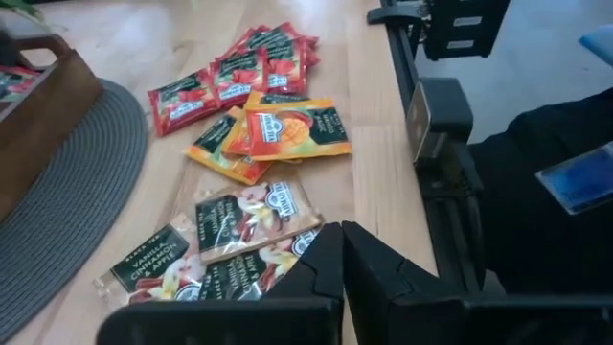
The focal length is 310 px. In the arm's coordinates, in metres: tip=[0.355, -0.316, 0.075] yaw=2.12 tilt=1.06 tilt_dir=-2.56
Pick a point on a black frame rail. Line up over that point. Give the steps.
Black frame rail: at (403, 73)
Where the gripper would land: (336, 302)
Error right in the image ≈ 0.076 m
Error up in the image ≈ 0.209 m
Image right, in the arm's axes = (cos(yaw), sin(yaw)) = (cos(2.12), sin(2.12)) = (-0.522, 0.853)
Image up, in the arm's axes = (-sin(yaw), cos(yaw)) = (-0.853, -0.522)
Move = error right * image right + error up * image up = 0.076 * (-0.522, 0.853) + 0.209 * (-0.853, -0.522) = (-0.218, -0.044) m
New position = tip + move = (0.355, -0.316) + (-0.218, -0.044) = (0.137, -0.360) m
Length of the move = sqrt((-0.218)^2 + (-0.044)^2) = 0.222 m
Already lined up (within 0.02 m)? 0.222 >= 0.02, so no
